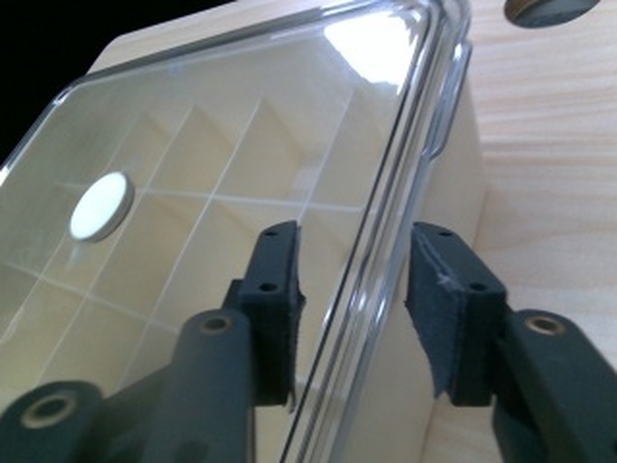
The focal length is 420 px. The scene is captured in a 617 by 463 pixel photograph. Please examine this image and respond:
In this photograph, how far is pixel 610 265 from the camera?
0.493 feet

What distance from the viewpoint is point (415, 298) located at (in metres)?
0.094

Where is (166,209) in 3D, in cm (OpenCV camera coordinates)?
(-8.0, -1.2, 23.8)

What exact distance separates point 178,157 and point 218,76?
5.4 centimetres

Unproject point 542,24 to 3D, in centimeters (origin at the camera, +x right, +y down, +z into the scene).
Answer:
(12.5, -11.1, 21.9)

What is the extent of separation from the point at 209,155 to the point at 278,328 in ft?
0.657

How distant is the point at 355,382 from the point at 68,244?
0.789 feet

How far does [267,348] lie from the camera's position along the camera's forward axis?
0.251 feet

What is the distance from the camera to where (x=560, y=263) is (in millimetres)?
159

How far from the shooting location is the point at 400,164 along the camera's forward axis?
11.0 centimetres

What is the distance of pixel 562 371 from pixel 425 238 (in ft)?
0.131

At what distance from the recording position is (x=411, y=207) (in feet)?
0.333

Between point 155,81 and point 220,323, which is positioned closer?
point 220,323

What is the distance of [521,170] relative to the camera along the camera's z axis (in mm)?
185

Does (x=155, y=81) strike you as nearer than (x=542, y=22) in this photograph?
No

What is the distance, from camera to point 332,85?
195mm

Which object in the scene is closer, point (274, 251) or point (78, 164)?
point (274, 251)

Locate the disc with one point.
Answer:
(99,205)
